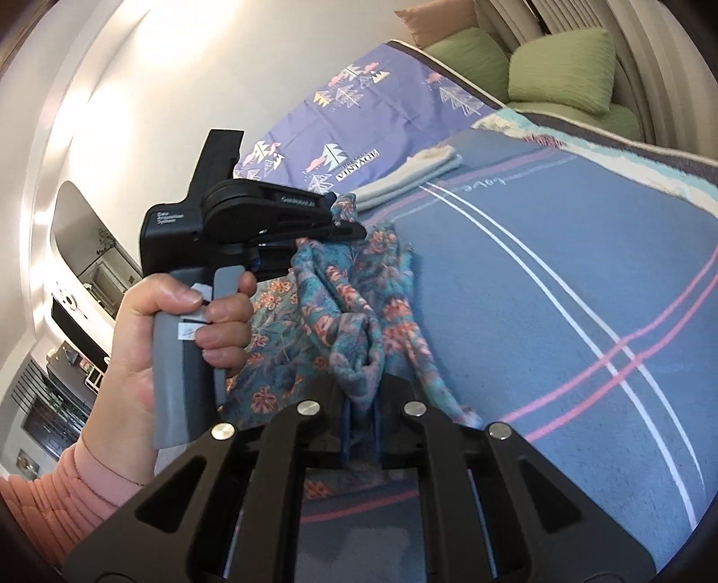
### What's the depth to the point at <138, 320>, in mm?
That's 124 mm.

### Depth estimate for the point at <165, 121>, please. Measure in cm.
It's 116.2 cm away.

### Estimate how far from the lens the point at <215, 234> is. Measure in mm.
Looks like 138 mm.

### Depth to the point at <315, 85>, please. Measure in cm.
The point at <315, 85> sits about 112.7 cm away.

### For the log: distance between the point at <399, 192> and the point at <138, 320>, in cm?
About 39.1 cm.

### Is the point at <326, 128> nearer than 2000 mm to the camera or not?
Yes.

